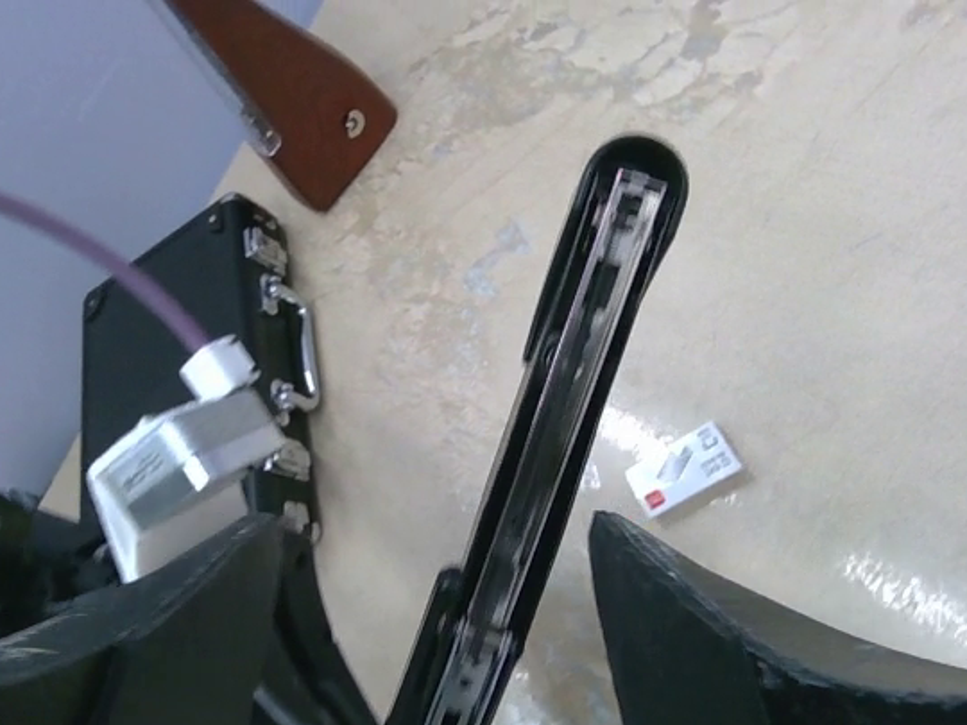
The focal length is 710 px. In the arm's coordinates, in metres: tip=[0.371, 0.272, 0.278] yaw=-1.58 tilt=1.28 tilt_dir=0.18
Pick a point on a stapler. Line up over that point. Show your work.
Stapler: at (577, 376)
Going straight down, the gripper lands at: (539, 564)
Error right in the image ≈ 0.021 m
Error up in the image ≈ 0.044 m
Image right, in the arm's axes = (cos(yaw), sin(yaw)) = (cos(-1.58), sin(-1.58)) = (-0.009, -1.000)
Image up, in the arm's axes = (-sin(yaw), cos(yaw)) = (1.000, -0.009)
Move = error right × image right + error up × image up = 0.021 × (-0.009, -1.000) + 0.044 × (1.000, -0.009) = (0.044, -0.021) m
New position = tip + move = (0.371, 0.272) + (0.044, -0.021) = (0.415, 0.251) m
Distance to move = √(0.044² + (-0.021)²) = 0.049 m
Lined up before the move (within 0.02 m)? 0.049 ≥ 0.02, so no
